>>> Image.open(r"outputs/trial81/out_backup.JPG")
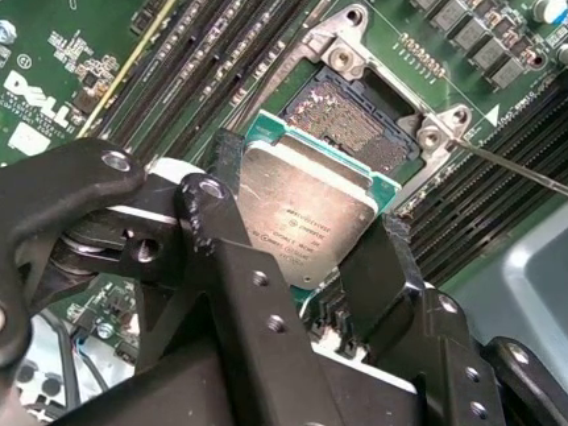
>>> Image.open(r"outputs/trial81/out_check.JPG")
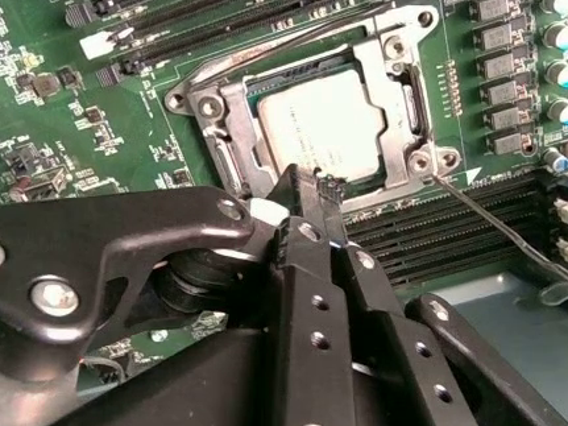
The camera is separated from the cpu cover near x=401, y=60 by nineteen centimetres.
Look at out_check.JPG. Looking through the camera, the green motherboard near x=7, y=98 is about nineteen centimetres away.
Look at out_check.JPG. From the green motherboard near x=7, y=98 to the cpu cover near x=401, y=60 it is fifteen centimetres.
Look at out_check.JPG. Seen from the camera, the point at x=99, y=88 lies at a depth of nineteen centimetres.
